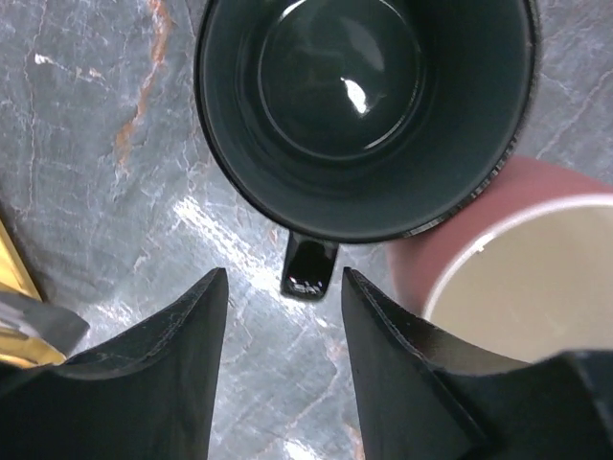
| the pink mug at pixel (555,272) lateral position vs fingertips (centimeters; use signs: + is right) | 10.6 |
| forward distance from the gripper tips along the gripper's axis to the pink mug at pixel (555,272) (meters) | 0.007 |
